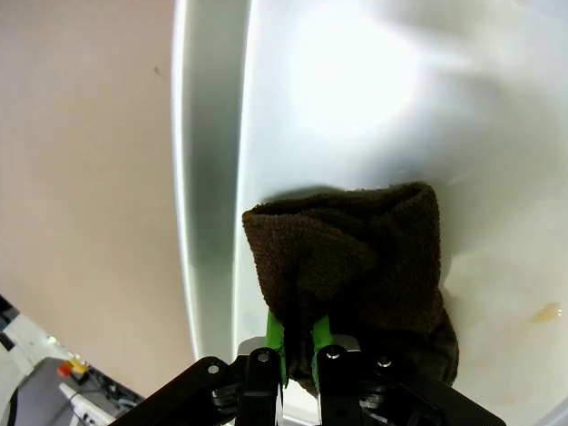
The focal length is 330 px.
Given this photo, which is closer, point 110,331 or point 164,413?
point 164,413

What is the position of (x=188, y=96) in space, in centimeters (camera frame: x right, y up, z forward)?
(-3.5, 4.2, 11.2)

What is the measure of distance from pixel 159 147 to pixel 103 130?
0.04m

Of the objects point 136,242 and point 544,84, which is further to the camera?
point 136,242

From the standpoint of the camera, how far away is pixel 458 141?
0.11 meters

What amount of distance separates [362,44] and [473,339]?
15.3 cm

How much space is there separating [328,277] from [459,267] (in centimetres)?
6.5

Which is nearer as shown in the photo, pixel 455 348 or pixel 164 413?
pixel 164 413

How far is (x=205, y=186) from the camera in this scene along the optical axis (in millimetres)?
137

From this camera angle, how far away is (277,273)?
0.400ft

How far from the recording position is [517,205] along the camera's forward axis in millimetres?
112

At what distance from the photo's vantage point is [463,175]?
0.12m

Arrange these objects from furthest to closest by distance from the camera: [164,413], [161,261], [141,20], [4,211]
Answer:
1. [4,211]
2. [161,261]
3. [141,20]
4. [164,413]

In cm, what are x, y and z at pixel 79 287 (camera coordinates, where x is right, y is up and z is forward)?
(-19.6, -7.0, 27.0)

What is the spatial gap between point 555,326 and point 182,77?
213mm

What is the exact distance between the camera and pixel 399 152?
4.76 inches

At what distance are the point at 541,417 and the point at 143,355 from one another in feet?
1.18

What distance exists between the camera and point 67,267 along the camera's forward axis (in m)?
0.26

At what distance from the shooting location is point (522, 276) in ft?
0.41

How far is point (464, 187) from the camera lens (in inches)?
4.63

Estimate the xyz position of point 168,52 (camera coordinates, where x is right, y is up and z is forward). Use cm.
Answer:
(-5.3, 7.4, 13.3)

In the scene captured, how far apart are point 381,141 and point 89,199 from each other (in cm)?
18.9

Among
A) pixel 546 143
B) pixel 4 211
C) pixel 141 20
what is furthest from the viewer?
pixel 4 211
